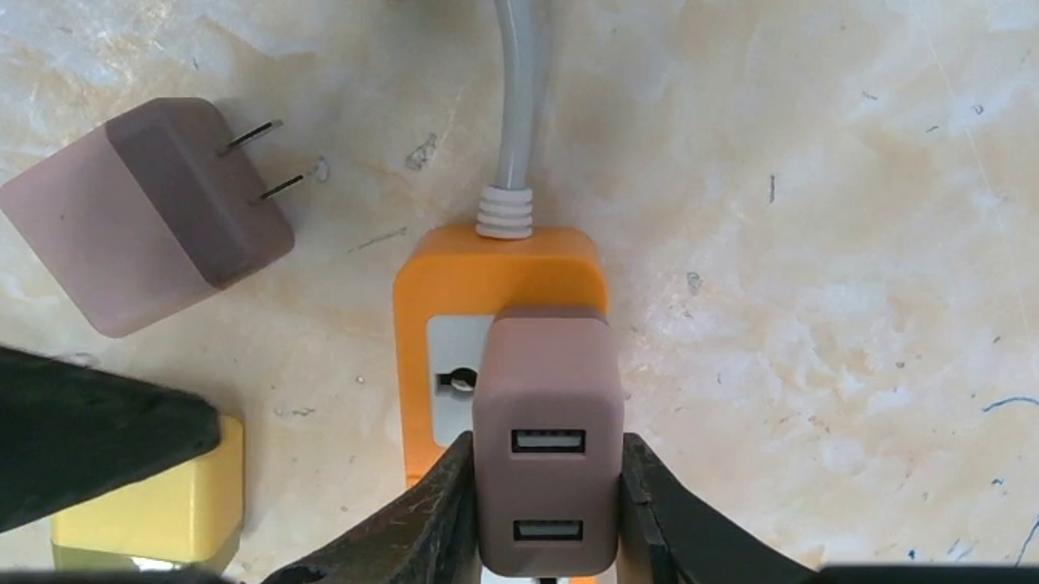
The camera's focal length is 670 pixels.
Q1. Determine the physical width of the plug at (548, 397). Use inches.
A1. It's about 1.0 in across.

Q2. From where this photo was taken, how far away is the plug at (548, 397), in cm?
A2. It's 11.2 cm away.

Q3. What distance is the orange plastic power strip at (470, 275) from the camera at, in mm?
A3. Roughly 148 mm.

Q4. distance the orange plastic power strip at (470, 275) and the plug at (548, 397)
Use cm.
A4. Straight line: 4.8 cm.

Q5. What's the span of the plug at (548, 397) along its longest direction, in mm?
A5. That's around 53 mm.

